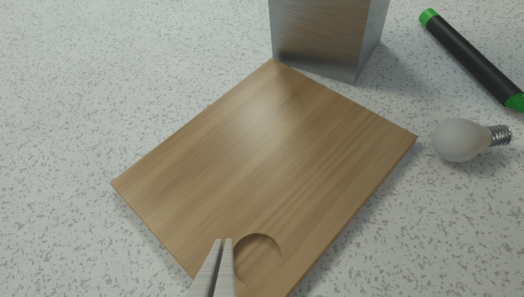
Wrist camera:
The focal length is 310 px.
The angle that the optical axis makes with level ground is 54°.
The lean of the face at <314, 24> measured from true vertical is 0°.
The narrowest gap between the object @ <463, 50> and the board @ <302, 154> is 76 mm.
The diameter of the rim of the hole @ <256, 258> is 30 mm.
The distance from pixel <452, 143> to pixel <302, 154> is 94 mm.
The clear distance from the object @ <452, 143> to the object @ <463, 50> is 32 mm.
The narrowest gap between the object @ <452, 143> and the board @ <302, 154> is 8 mm.
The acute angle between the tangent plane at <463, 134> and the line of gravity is 65°.
